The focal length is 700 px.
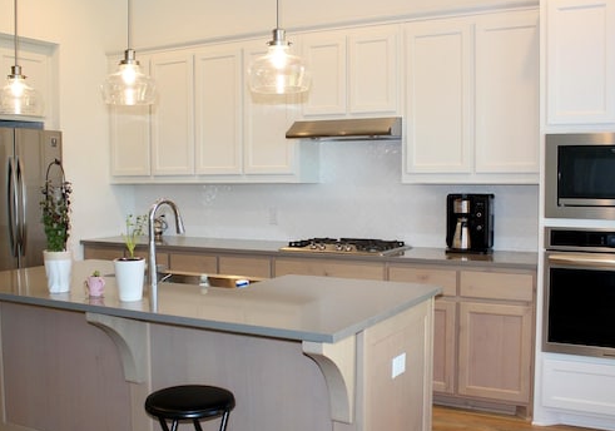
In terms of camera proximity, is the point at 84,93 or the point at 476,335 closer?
the point at 476,335

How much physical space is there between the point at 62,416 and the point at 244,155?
241 cm

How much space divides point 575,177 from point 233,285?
229 cm

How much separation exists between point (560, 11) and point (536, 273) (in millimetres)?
1432

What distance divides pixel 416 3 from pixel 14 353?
11.0 ft

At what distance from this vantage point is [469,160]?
4.33 meters

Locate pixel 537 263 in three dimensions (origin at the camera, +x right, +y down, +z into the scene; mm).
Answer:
(1291, 270, 3935)

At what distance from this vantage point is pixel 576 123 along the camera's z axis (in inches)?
149

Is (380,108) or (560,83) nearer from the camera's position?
(560,83)

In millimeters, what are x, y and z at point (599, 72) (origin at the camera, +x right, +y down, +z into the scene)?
(1546, -760, 3725)

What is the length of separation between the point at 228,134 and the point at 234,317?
295cm

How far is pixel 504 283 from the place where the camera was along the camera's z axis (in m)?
4.02

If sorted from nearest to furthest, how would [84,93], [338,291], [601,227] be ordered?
[338,291]
[601,227]
[84,93]

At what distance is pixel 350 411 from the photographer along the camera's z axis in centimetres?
247

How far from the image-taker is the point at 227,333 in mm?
2850

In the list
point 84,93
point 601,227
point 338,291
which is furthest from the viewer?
point 84,93

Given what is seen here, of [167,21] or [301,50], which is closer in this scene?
[301,50]

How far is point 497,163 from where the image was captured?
13.9 feet

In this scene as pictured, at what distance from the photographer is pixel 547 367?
12.7 feet

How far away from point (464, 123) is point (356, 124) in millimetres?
687

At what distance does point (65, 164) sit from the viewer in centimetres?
542

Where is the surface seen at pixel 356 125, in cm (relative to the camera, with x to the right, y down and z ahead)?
(32, -58, 455)

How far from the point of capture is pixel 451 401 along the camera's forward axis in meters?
4.28
